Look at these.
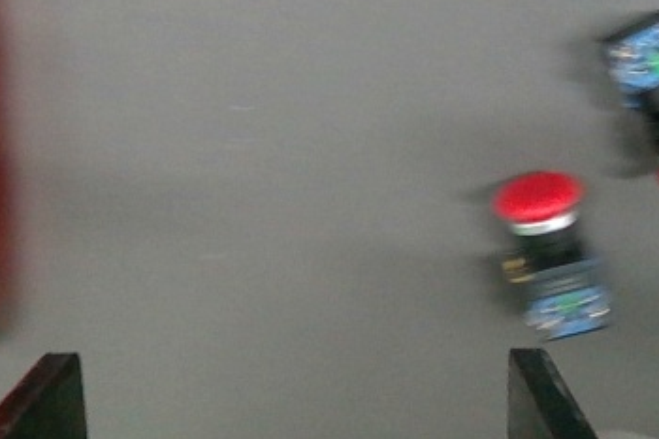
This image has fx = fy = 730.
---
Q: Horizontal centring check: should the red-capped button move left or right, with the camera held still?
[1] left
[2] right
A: 1
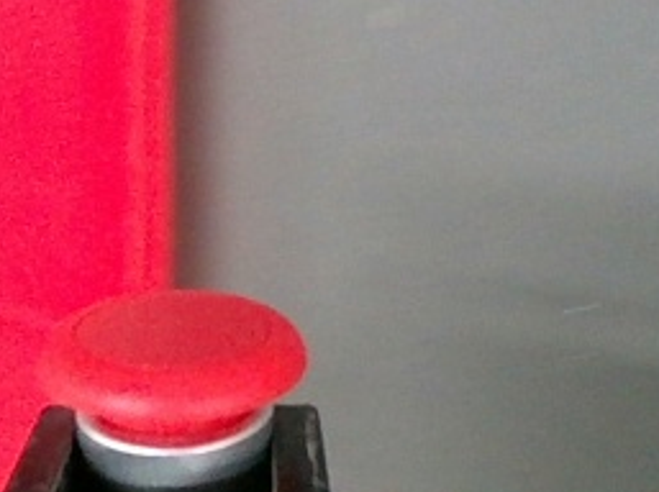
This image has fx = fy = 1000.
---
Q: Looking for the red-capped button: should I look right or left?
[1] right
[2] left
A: 2
